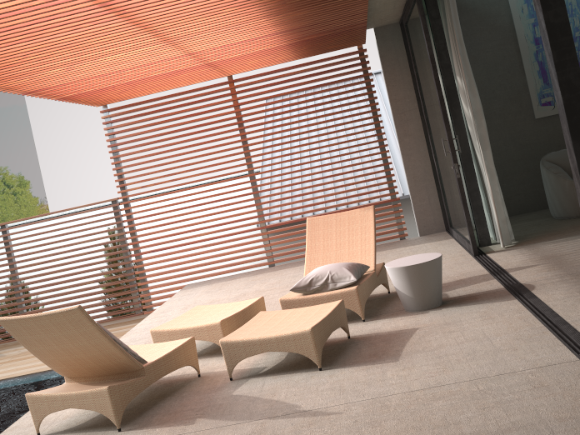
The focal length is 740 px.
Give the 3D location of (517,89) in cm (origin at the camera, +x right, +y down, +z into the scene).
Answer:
(310, -175, 997)

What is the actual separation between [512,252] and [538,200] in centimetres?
286

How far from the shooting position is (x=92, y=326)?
4.59 metres

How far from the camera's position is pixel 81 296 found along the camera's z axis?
10.9m

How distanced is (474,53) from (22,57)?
617 cm

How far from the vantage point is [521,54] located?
32.5ft

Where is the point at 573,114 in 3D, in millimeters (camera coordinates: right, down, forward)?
(1463, -531, 3774)

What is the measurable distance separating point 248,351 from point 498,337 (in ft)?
5.44

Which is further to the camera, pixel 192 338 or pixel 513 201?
pixel 513 201

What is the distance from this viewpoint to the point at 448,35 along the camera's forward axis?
325 inches

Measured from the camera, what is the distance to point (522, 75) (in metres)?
9.95

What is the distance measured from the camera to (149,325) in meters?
8.10

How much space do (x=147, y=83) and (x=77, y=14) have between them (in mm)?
4072

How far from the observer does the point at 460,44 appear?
7735 mm

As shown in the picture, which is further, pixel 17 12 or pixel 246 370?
pixel 246 370

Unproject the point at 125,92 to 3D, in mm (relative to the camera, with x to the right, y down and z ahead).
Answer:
(-2203, -1666, 9741)

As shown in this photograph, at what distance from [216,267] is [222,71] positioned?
9.30 feet

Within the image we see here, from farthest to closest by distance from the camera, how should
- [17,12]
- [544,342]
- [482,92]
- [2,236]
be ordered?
[2,236] → [482,92] → [17,12] → [544,342]

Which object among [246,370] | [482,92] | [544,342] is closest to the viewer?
[544,342]

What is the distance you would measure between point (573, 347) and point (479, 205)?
13.1 ft

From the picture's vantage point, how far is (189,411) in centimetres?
476

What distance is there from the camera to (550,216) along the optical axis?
9360mm

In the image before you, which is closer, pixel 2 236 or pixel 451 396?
pixel 451 396
